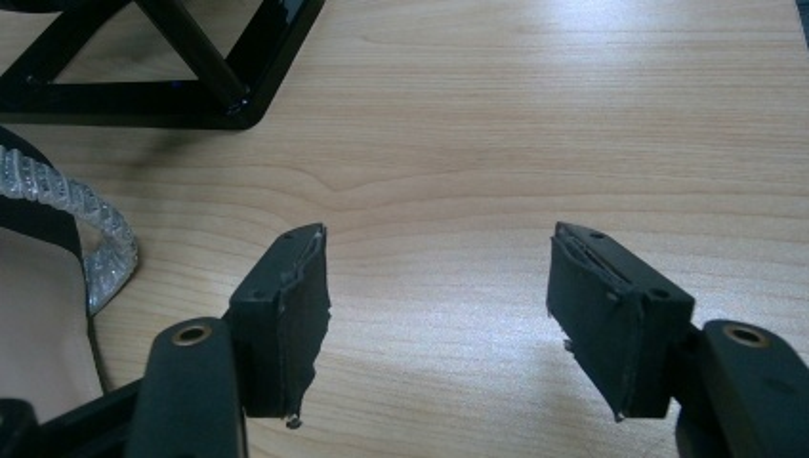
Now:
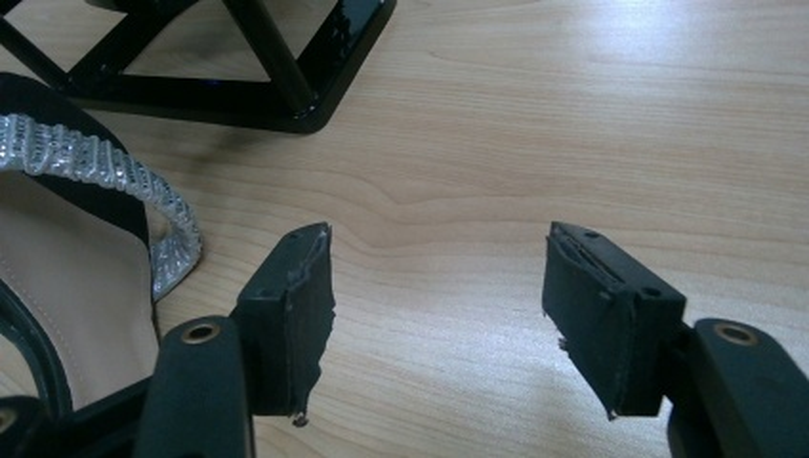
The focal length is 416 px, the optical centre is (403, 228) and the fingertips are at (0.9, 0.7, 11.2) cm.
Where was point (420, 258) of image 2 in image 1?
[360, 244]
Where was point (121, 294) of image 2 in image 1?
[49, 310]
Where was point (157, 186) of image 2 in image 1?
[77, 193]
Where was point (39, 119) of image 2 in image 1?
out of view
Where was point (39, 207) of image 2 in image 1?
out of view
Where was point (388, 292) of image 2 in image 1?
[344, 283]
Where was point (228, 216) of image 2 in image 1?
[164, 220]
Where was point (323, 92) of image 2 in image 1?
[255, 85]
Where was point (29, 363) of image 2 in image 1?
out of view
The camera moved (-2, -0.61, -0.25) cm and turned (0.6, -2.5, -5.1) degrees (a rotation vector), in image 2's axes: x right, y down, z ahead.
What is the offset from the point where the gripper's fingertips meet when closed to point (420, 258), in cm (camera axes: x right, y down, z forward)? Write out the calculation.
Same point in image 1: (360, 244)
Lens distortion: small
Without the rotation = (360, 244) rotated by (-0.6, 2.5, 5.1) degrees = (377, 245)
Parallax in x = 377 − 420 = -43 px
Pixels from centre = 377 − 403 = -26 px
Depth = (focal length × move right − pixels from centre × move ahead) ÷ parallax = (416 × (-2) − (-26) × (-0.25)) ÷ (-43) = (-832 − 6.5) ÷ (-43) = -838.5 ÷ (-43) = 19.5 cm
Right of the camera = (x − centre x) × depth ÷ focal length = (420 − 403) × 19.5 ÷ 416 = 0.8 cm
Down from the camera = (y − centre y) × depth ÷ focal length = (258 − 228) × 19.5 ÷ 416 = 1.4 cm
Offset = (right, down, depth) − fingertips = (0.8, 1.4, 19.5) − (0.9, 0.7, 11.2) = (-0.1, 0.7, 8.3) cm
Between the fingers? no
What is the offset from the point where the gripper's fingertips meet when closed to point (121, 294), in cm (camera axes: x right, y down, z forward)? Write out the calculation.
Same point in image 1: (49, 310)
Lens distortion: small
Without the rotation = (49, 310) rotated by (-0.6, 2.5, 5.1) degrees = (73, 282)
Parallax in x = 73 − 121 = -48 px
Pixels from centre = 73 − 403 = -330 px
Depth = (focal length × move right − pixels from centre × move ahead) ÷ parallax = (416 × (-2) − (-330) × (-0.25)) ÷ (-48) = (-832 − 82.5) ÷ (-48) = -914.5 ÷ (-48) = 19.1 cm
Right of the camera = (x − centre x) × depth ÷ focal length = (121 − 403) × 19.1 ÷ 416 = -12.9 cm
Down from the camera = (y − centre y) × depth ÷ focal length = (294 − 228) × 19.1 ÷ 416 = 3.0 cm
Offset = (right, down, depth) − fingertips = (-12.9, 3.0, 19.1) − (0.9, 0.7, 11.2) = (-13.8, 2.3, 7.9) cm
Between the fingers? no
